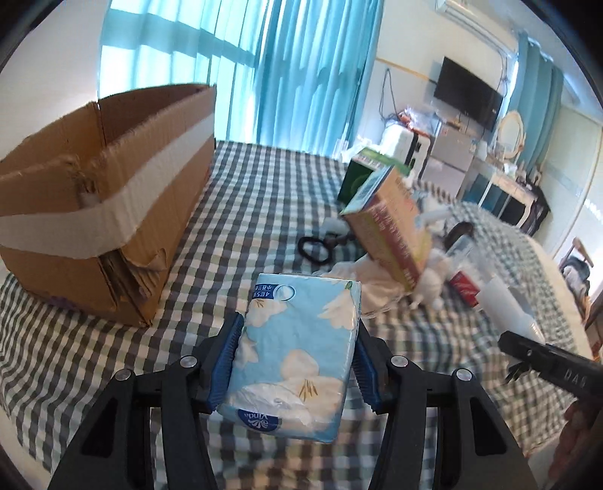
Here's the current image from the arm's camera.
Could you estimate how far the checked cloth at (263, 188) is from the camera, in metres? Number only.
0.33

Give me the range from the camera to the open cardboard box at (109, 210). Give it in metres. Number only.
0.08

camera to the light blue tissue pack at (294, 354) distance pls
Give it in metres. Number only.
0.08

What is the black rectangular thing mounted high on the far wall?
It looks like a flat-screen television.

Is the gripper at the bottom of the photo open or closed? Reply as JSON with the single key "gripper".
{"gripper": "open"}

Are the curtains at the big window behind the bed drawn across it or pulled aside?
They are drawn across the window, with light glowing through them.

